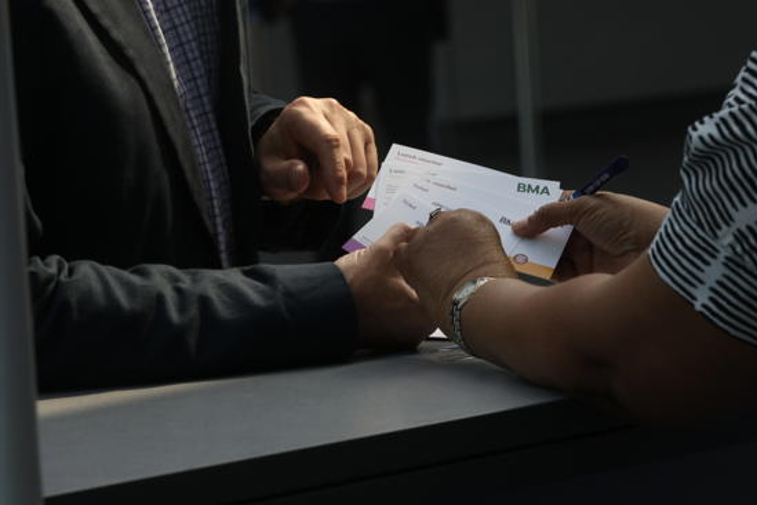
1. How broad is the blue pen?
0.01 m
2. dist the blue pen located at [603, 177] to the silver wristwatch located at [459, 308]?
0.20 m
